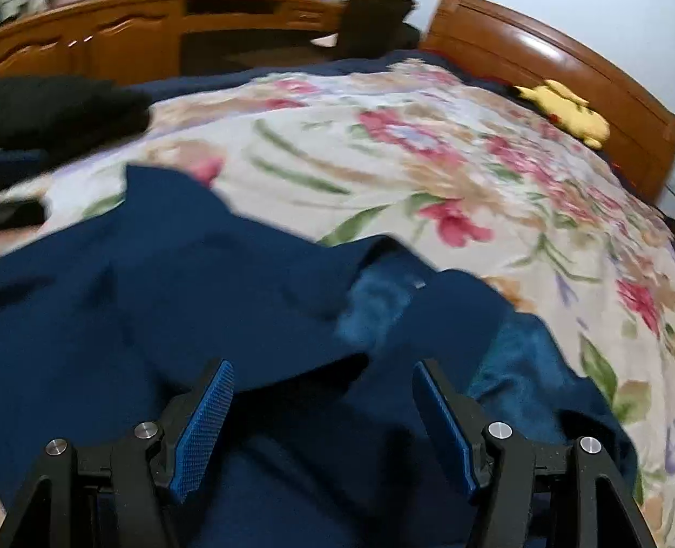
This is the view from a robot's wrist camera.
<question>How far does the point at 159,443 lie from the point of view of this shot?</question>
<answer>0.066 m</answer>
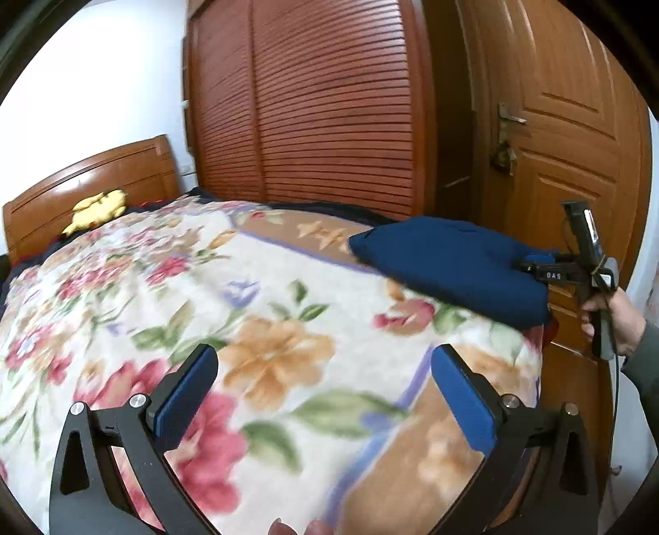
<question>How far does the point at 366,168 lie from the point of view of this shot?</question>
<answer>0.647 m</answer>
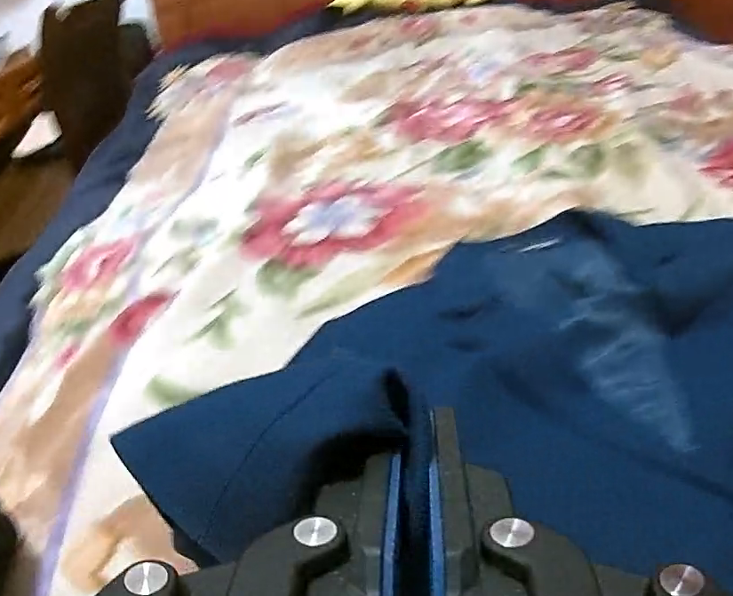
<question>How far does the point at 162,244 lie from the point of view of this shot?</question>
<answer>0.631 m</answer>
